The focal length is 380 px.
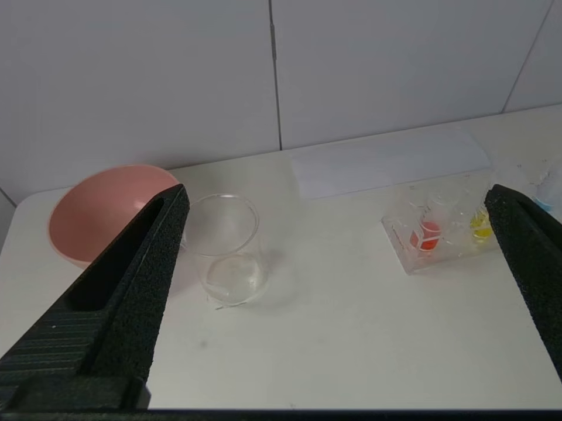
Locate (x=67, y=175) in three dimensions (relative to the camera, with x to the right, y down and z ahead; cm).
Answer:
(-30.5, -5.0, 56.1)

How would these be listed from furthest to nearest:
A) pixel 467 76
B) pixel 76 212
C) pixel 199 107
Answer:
pixel 467 76, pixel 199 107, pixel 76 212

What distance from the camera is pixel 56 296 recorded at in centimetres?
46.2

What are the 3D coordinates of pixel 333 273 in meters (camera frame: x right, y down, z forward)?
(0.065, 0.077, 0.454)

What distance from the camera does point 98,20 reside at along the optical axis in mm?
416

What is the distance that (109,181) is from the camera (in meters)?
0.49

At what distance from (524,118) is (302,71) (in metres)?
0.41

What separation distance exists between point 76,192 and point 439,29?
1.689 feet

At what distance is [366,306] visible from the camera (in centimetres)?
42.4

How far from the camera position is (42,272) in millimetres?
483

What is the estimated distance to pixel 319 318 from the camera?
419 millimetres

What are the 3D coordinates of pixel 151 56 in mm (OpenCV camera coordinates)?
(-152, -183, 457)

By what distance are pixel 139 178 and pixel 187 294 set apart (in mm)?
163

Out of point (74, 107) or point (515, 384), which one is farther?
point (74, 107)

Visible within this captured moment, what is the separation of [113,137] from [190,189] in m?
0.12

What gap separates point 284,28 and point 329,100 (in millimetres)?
130

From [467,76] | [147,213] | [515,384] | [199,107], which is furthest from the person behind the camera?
[467,76]

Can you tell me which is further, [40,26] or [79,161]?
[79,161]

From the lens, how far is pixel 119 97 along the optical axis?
19.18 inches

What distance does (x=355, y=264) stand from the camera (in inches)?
18.10

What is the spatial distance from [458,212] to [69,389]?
0.43 metres

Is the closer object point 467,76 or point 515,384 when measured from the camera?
point 515,384

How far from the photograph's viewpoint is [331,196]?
1.740ft
